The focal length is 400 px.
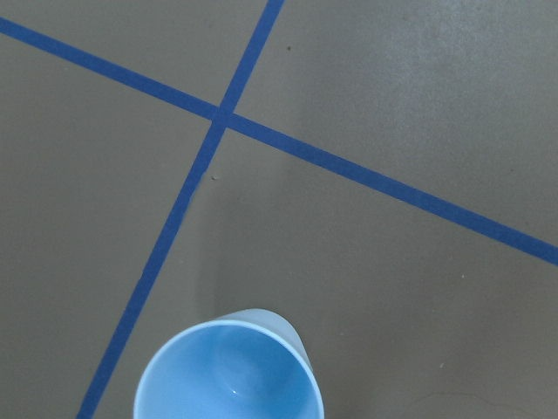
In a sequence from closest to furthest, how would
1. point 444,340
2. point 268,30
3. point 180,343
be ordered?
point 180,343, point 444,340, point 268,30

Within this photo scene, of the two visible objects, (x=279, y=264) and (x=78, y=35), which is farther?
(x=78, y=35)

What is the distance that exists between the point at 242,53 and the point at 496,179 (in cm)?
17.4

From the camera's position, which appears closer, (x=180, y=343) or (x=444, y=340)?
(x=180, y=343)

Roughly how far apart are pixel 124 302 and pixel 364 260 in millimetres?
152

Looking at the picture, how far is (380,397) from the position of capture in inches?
9.29

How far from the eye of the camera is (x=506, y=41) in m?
0.24

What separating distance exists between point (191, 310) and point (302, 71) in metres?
0.17

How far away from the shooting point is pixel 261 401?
23.5 cm

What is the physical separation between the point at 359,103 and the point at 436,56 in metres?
0.06

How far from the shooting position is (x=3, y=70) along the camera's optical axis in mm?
271

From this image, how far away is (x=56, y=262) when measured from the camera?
0.26 meters

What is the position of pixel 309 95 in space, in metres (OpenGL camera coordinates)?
(0.019, 0.070, -0.251)

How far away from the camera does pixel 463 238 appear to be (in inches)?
9.36

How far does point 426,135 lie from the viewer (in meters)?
0.24

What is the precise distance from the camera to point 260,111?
0.25 m

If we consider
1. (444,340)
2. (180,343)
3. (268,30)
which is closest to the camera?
(180,343)

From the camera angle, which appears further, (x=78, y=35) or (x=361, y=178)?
(x=78, y=35)

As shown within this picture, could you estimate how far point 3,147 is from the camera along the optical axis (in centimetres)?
26.7

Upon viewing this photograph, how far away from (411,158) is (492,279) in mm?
85

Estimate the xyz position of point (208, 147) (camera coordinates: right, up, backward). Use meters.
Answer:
(-0.045, 0.038, -0.255)

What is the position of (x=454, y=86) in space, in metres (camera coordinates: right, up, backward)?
(0.106, 0.073, -0.244)
